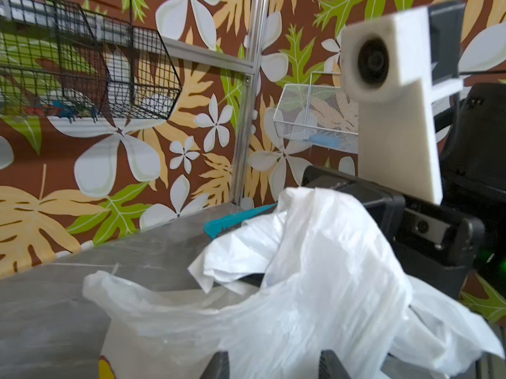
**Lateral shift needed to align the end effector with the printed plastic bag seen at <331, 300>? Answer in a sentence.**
The horizontal offset in the image from the tool tip to the printed plastic bag seen at <331, 300> is 22 millimetres right.

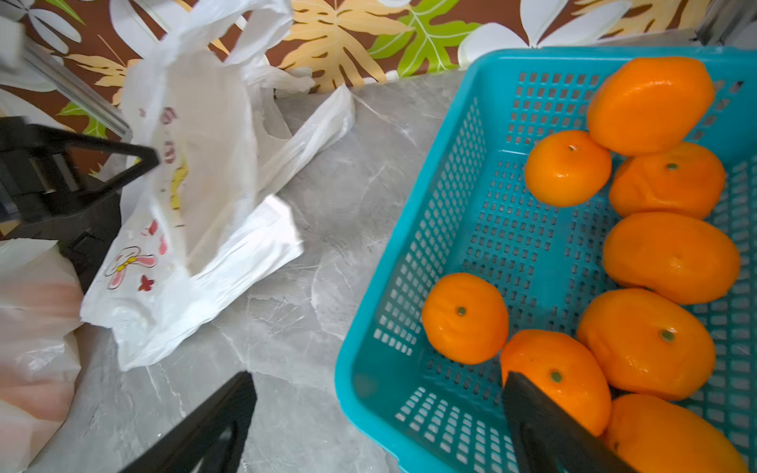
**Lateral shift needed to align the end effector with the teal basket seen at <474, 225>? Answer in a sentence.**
The horizontal offset in the image from the tool tip to the teal basket seen at <474, 225> is 112 millimetres right.

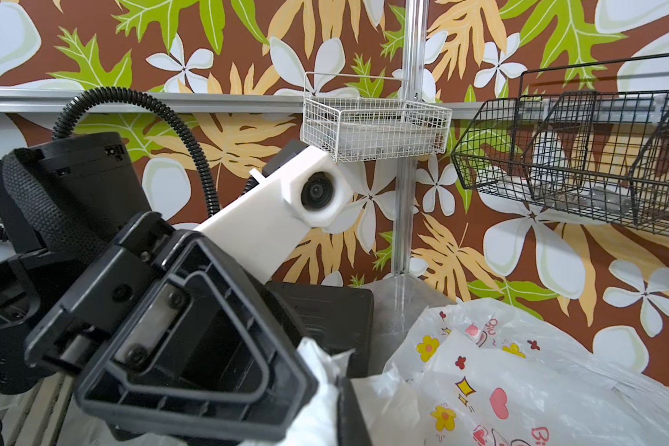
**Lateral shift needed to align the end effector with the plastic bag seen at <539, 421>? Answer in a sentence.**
The horizontal offset in the image from the tool tip to the plastic bag seen at <539, 421> is 220 millimetres right.

